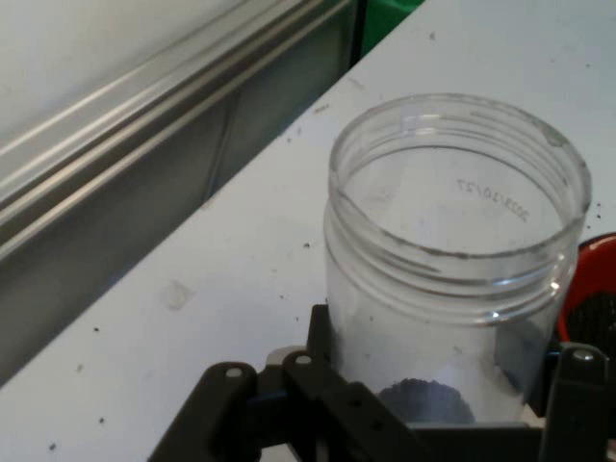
<question>What's the depth of the surface at (55, 150) in this frame? Measure in millimeters. Roughly is fine.</question>
<answer>About 479 mm</answer>
<question>Given the surface at (139, 255) and the surface at (83, 111), return the one farther from the camera.</question>
<answer>The surface at (139, 255)</answer>
<question>Which is the more distant of the surface at (539, 88) and the surface at (179, 357)?</question>
<answer>The surface at (539, 88)</answer>
